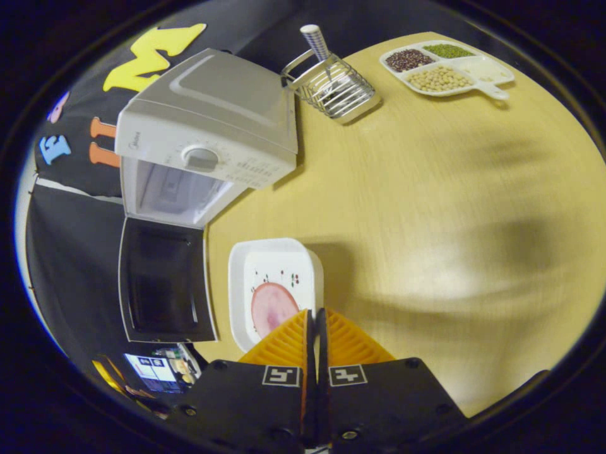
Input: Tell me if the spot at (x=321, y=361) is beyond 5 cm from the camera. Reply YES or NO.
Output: YES.
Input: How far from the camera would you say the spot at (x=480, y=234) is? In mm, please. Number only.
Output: 108
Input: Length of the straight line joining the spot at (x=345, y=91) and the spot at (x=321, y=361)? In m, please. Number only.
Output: 0.281
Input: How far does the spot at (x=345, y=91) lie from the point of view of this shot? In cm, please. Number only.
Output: 18.5
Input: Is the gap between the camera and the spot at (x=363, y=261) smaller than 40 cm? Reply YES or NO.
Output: YES.
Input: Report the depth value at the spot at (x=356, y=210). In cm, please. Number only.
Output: 19.4
